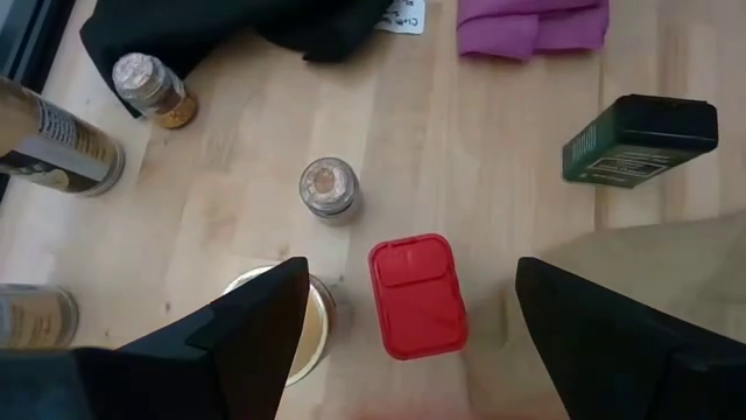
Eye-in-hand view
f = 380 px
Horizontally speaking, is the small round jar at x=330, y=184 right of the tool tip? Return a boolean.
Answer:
false
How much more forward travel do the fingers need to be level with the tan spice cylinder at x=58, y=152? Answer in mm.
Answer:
~162 mm
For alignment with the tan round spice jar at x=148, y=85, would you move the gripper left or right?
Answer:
left
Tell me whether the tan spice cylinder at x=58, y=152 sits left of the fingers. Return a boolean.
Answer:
true
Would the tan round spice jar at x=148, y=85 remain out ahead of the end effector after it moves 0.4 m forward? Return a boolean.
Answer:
false
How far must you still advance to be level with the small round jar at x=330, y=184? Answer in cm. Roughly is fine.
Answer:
~15 cm
